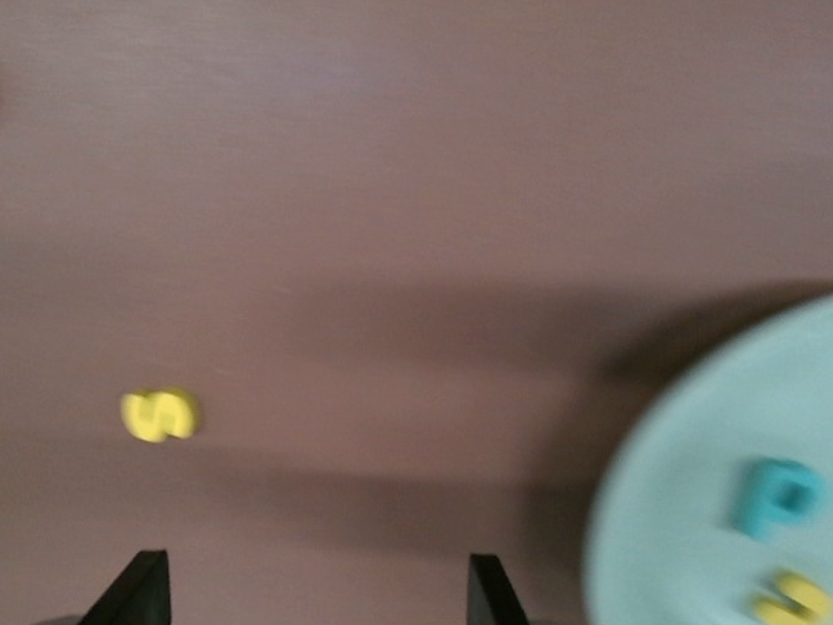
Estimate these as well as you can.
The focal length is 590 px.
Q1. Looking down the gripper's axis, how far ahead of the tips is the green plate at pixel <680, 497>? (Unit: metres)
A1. 0.061

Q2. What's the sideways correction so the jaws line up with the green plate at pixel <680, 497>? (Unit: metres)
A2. 0.134 right

